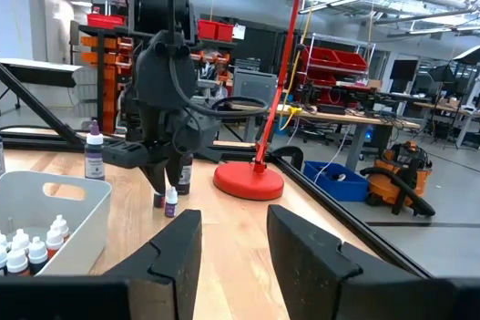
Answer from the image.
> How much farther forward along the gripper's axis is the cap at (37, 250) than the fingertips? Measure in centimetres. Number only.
14.8
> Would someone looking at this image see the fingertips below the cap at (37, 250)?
no
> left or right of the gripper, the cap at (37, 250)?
left
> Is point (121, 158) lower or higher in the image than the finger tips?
higher
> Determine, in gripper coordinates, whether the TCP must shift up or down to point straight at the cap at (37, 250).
down
